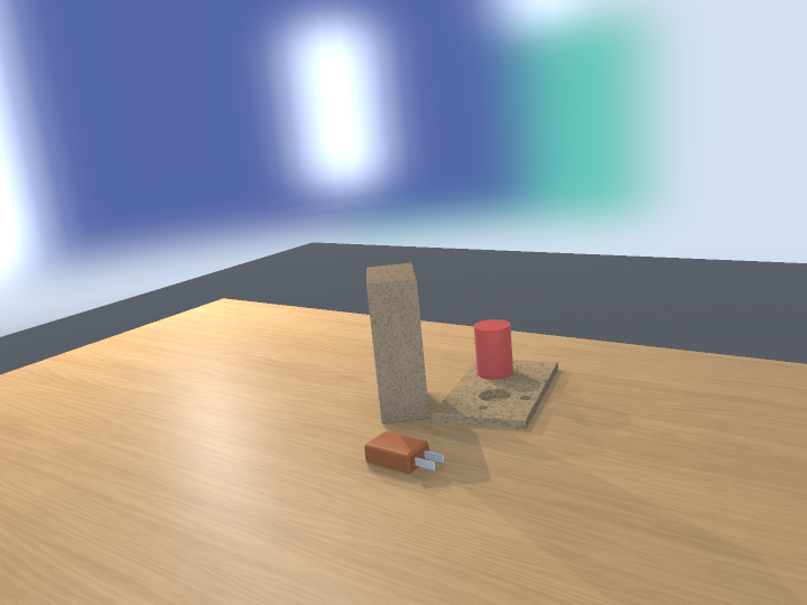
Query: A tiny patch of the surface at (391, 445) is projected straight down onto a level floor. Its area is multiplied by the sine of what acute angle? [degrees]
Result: 88
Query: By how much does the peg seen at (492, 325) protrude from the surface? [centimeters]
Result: 5.0
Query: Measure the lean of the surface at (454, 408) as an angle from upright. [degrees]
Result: 90
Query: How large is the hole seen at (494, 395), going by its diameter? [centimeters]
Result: 3.0
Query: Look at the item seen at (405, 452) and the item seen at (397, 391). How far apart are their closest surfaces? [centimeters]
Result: 5.1
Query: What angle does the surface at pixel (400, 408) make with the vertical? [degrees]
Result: 0
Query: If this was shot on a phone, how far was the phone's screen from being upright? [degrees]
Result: 15
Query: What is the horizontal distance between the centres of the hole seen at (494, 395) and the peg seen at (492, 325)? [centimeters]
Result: 5.7
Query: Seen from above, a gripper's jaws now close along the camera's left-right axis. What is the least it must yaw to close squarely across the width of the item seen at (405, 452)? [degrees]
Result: 52
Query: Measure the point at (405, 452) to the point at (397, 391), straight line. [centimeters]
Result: 9.5
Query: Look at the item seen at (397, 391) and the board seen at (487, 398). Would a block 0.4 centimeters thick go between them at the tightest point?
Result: Yes.
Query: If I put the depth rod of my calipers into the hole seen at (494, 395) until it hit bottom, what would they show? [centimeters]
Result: 0.7
